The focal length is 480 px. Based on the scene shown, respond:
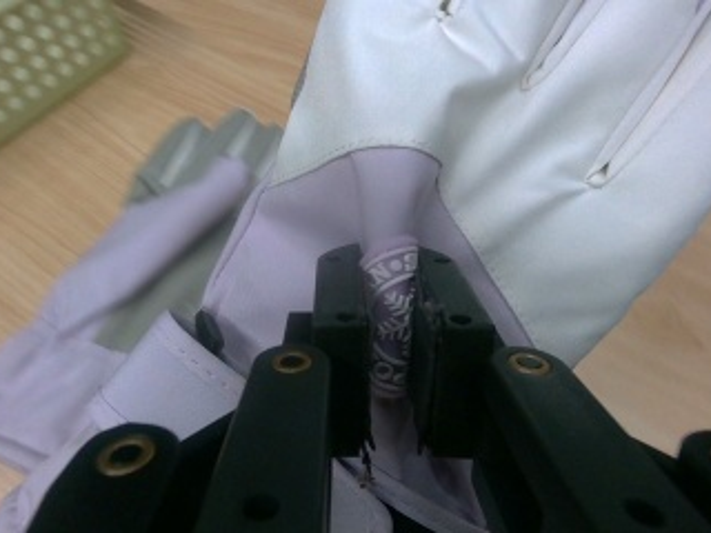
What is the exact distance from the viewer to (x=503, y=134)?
0.125 m

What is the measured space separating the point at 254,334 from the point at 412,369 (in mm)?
56

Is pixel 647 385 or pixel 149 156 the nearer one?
pixel 647 385

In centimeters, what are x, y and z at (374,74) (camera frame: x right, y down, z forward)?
(0.4, -4.2, 10.6)

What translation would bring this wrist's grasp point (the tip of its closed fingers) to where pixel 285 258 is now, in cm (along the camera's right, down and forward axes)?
(-2.4, -0.9, 2.3)

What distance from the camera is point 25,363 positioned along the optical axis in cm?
23.7

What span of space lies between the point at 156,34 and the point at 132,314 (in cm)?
28.2

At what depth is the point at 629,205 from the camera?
0.432 feet

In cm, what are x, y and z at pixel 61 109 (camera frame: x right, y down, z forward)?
(-22.8, -12.2, 36.2)

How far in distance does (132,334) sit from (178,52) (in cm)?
26.7

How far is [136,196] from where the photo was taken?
0.307 metres

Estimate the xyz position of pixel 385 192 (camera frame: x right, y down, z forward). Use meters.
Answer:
(0.006, -0.016, 0.103)

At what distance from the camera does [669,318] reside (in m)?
0.291

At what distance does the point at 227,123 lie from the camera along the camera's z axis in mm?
332

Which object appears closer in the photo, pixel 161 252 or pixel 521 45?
pixel 521 45

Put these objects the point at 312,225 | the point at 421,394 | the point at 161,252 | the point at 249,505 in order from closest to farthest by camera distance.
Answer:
the point at 249,505, the point at 421,394, the point at 312,225, the point at 161,252

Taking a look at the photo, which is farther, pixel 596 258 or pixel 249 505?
pixel 596 258

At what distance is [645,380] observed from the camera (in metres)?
0.272

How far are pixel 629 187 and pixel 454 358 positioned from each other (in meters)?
0.087

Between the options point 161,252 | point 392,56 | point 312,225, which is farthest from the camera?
point 161,252

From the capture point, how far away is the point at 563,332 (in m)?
0.137

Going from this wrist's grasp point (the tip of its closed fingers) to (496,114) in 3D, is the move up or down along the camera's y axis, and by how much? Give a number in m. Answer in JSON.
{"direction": "up", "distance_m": 0.045}

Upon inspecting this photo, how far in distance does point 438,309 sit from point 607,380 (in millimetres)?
233

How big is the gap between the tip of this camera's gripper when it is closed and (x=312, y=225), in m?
0.029

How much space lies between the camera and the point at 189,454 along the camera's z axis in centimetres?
6.3

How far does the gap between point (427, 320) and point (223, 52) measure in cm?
39.1

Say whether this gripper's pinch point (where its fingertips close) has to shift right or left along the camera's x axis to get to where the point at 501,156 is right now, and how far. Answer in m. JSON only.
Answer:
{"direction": "right", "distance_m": 0.033}
